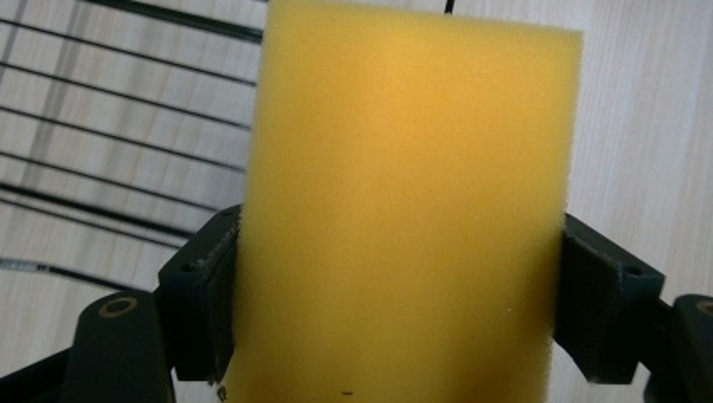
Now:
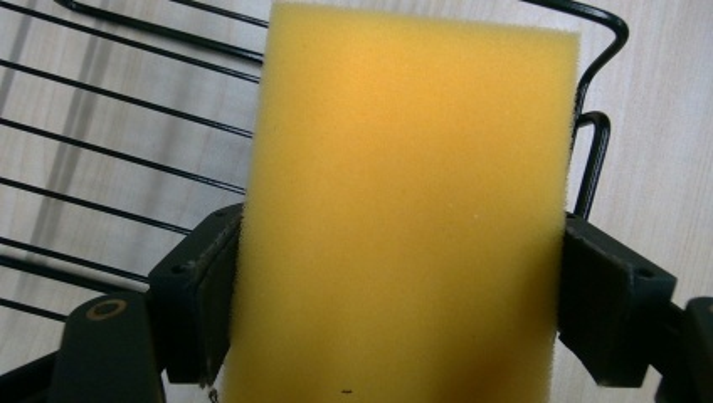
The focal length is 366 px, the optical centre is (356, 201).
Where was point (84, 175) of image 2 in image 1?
[70, 106]
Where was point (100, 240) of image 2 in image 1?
[82, 158]
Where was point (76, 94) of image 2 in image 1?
[64, 43]
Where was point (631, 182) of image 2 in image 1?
hidden
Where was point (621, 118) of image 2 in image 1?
hidden
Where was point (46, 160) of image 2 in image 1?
[41, 95]
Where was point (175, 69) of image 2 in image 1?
[141, 21]
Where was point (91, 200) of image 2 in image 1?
[75, 126]
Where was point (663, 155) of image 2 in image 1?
hidden
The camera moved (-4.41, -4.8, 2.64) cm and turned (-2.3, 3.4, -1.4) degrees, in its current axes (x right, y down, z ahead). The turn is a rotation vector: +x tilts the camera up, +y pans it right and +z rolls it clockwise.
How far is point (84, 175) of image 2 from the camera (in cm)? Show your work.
In image 1: (70, 106)
Lens distortion: small
With the camera's turn undone = (70, 106) rotated by (2.3, -3.4, 1.4) degrees = (32, 77)
Disparity in y = 77 - 175 = -98 px
Pixels from centre = 77 - 201 = -124 px
Depth = (focal length * move down - pixels from centre * move ahead) / disparity = (366 * (-4.8) - (-124) * 2.64) / (-98) = (-1756.8 - (-327.36)) / (-98) = -1429.44 / (-98) = 14.6 cm
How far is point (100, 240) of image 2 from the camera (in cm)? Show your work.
In image 1: (82, 158)
Lens distortion: small
With the camera's turn undone = (82, 158) rotated by (2.3, -3.4, 1.4) degrees = (46, 133)
Disparity in y = 133 - 240 = -107 px
Pixels from centre = 133 - 201 = -68 px
Depth = (focal length * move down - pixels from centre * move ahead) / disparity = (366 * (-4.8) - (-68) * 2.64) / (-107) = (-1756.8 - (-179.52)) / (-107) = -1577.28 / (-107) = 14.7 cm
